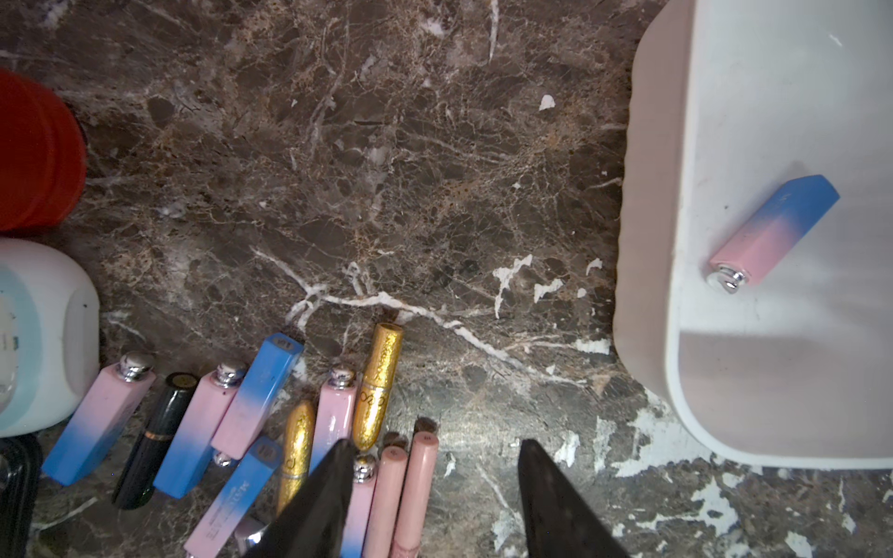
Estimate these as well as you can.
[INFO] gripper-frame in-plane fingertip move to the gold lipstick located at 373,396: Left: 3.8 cm; down: 5.7 cm.
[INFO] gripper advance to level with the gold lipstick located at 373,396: 7.6 cm.
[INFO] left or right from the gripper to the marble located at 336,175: Left.
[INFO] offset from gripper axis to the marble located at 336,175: Left: 6.3 cm; up: 5.3 cm.
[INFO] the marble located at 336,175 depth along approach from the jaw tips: 14.0 cm.
